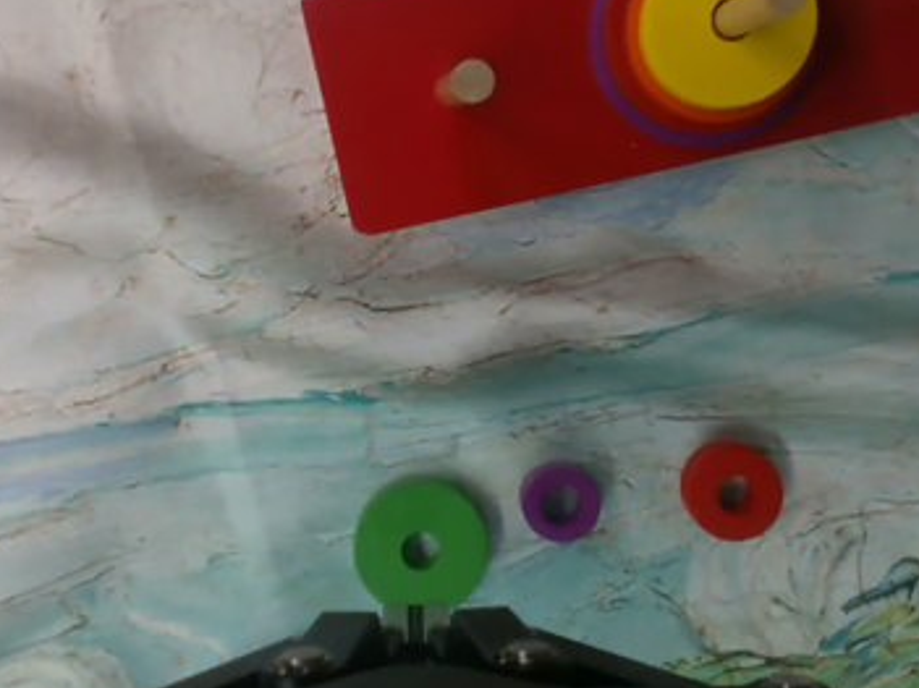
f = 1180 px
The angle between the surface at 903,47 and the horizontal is 1 deg.
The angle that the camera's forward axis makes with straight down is 9 deg.
